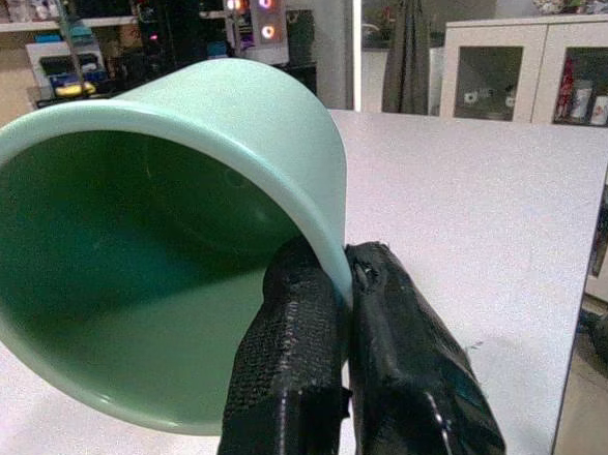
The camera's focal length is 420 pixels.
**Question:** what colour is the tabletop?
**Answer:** the tabletop is white.

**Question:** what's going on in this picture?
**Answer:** a black gripper is holding a pale green cup by its rim over a white table, with shelves and a cabinet in the background.

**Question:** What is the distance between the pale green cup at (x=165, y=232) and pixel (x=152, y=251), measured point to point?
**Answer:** They're about 0.9 cm apart.

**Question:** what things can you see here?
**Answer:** a cup, black gripper fingers, a table, a cabinet, shelves and a hanging dark cloth

